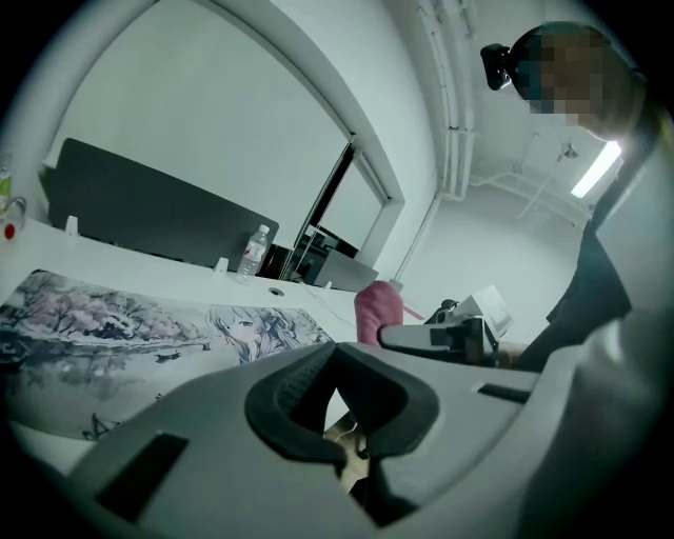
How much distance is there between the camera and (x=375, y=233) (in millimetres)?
1615

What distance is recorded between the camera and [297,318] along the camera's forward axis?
1.700ft

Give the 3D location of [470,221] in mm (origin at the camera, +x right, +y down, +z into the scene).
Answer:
(2178, -750, 2098)

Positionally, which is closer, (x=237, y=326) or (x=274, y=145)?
(x=237, y=326)

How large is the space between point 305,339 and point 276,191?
69.1 centimetres

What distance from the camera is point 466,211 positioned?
214.5cm

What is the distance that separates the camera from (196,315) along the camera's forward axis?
0.282m

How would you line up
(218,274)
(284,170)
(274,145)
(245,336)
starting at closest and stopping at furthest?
(245,336)
(218,274)
(274,145)
(284,170)

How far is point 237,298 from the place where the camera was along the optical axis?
43.7cm

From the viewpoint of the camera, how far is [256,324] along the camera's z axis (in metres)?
0.381

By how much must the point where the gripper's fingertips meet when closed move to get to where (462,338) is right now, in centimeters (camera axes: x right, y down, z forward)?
(14.1, 3.1, 4.0)

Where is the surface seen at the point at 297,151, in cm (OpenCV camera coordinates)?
(-20.0, -59.4, 69.3)

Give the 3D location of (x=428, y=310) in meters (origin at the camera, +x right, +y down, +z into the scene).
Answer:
(1.432, 0.672, 2.253)

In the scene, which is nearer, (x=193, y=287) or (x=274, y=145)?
(x=193, y=287)

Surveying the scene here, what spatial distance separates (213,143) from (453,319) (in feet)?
2.869

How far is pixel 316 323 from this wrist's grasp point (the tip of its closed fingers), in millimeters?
472

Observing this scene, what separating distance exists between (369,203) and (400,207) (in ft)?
1.209

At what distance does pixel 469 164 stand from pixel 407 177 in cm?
126.2

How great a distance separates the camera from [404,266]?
2437 mm

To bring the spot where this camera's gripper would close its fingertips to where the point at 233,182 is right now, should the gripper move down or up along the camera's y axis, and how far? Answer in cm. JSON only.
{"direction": "up", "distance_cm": 41.5}

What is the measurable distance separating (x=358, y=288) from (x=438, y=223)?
80.35 inches

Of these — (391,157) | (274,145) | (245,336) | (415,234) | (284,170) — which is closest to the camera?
(245,336)

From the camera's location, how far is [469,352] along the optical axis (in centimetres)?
13.9

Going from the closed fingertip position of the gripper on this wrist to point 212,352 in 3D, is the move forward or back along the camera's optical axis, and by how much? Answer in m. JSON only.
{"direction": "forward", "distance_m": 0.121}

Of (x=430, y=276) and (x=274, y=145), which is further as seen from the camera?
(x=430, y=276)

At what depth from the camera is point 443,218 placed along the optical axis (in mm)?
2330

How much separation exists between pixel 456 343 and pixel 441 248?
2.677 meters
